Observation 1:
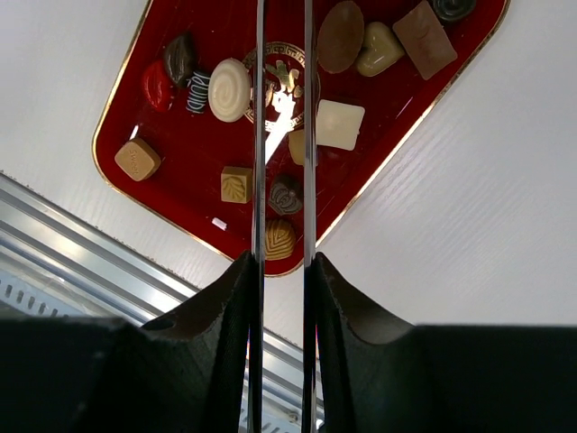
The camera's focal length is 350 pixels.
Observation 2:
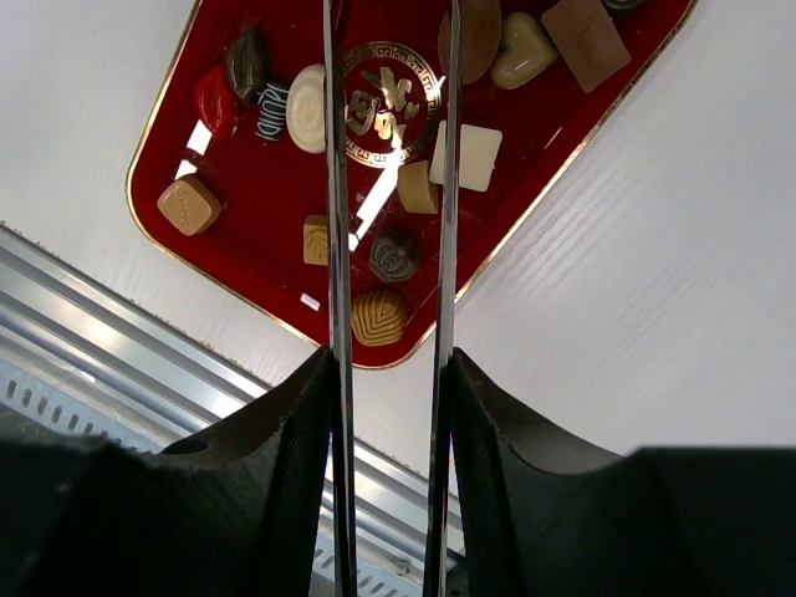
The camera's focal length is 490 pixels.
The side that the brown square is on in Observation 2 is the right.
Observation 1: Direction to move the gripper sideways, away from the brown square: left.
